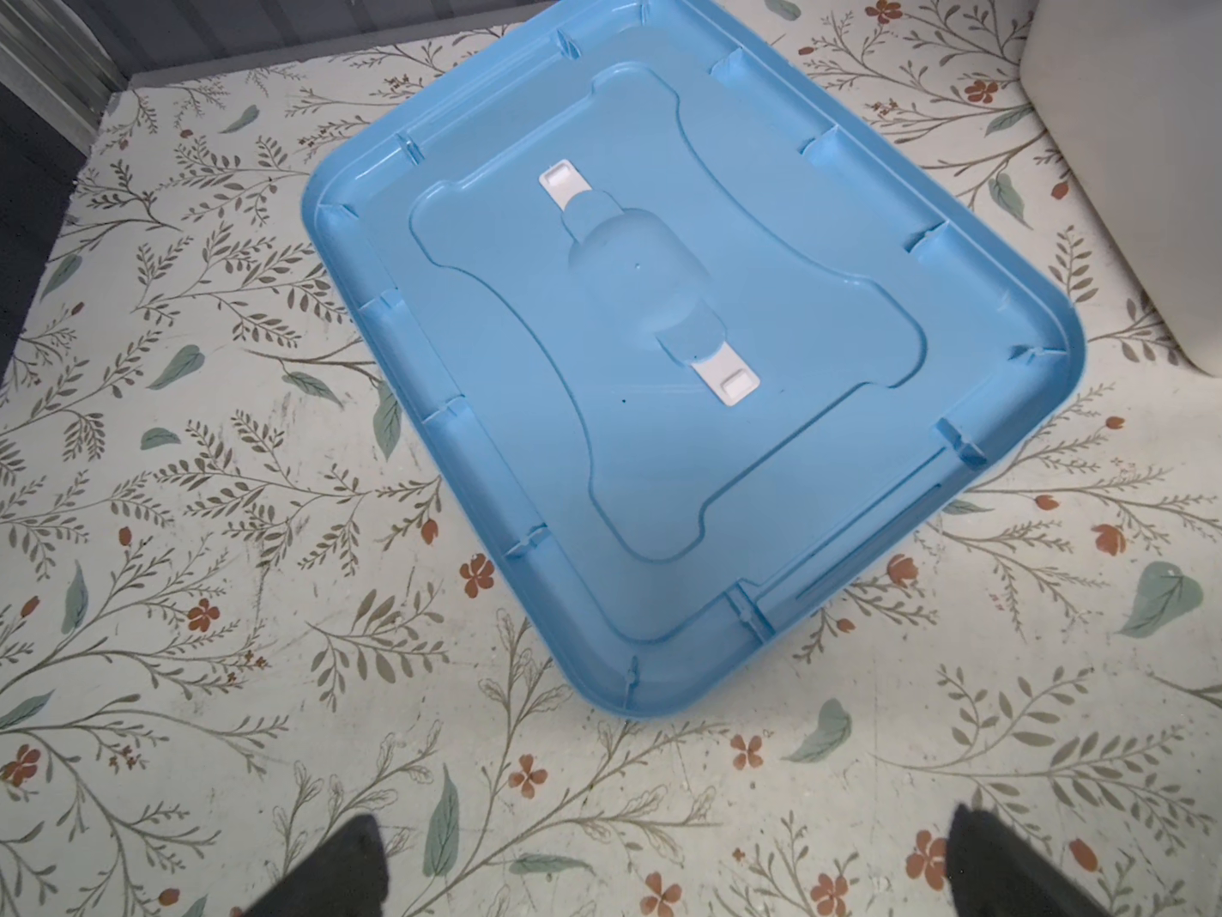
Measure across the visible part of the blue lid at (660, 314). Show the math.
Physical size ≈ 25.1 cm
Edge pixels: (447, 478), (886, 141)
Size in pixels = √((886 − 447)² + (478 − 141)²) = 553 px
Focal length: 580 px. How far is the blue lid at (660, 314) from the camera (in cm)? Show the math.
Distance from the camera = focal length × physical size / size in pixels = 580 × 25.1 / 553 = 26.3 cm
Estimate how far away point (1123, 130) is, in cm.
22.5
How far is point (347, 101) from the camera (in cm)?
35.4
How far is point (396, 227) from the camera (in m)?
0.308
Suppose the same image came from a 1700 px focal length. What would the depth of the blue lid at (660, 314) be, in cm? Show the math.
Distance from the camera = focal length × physical size / size in pixels = 1700 × 25.1 / 553 = 77.2 cm
